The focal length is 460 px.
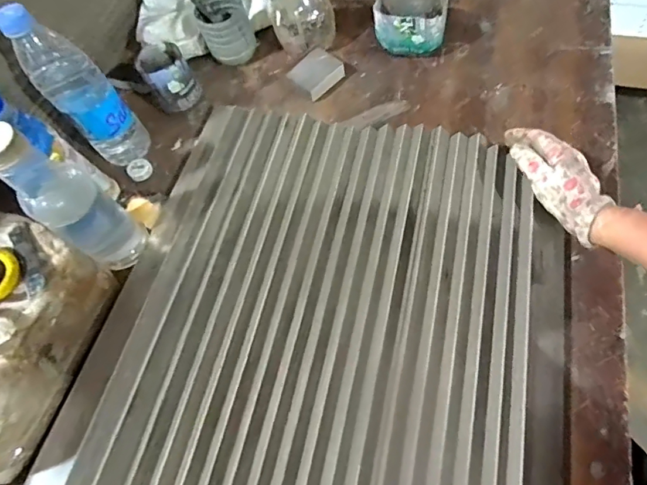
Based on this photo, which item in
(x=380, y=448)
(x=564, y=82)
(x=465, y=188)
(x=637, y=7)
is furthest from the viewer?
(x=637, y=7)

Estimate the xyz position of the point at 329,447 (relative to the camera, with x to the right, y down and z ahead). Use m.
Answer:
(0.007, 0.183, 0.414)

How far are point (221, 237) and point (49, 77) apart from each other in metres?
0.253

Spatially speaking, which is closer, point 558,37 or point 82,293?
point 82,293

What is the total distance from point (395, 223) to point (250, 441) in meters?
0.255

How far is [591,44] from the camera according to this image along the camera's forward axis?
61.8 centimetres

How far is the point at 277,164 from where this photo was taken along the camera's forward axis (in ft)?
1.796

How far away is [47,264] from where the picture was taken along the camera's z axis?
1.543 feet

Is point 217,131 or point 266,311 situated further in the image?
point 217,131

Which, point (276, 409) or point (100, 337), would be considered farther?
point (100, 337)

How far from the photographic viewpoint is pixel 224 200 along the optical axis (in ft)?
1.772

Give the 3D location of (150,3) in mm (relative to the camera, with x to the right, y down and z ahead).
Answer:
(-254, -355, 708)

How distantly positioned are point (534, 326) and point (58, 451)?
488mm

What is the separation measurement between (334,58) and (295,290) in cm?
36.2

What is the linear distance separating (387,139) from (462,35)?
0.256m

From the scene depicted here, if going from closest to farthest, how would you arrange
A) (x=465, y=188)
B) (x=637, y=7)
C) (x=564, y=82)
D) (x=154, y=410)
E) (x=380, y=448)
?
(x=380, y=448), (x=154, y=410), (x=465, y=188), (x=564, y=82), (x=637, y=7)

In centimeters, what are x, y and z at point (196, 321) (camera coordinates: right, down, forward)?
(-12.6, 8.0, 48.4)

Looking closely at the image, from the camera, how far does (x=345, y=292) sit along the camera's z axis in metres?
0.476

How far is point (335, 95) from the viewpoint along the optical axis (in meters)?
0.647

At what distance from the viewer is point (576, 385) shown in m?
0.433

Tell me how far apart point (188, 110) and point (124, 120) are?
0.093 m

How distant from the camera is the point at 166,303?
49.5 centimetres

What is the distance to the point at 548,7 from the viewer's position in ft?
2.079
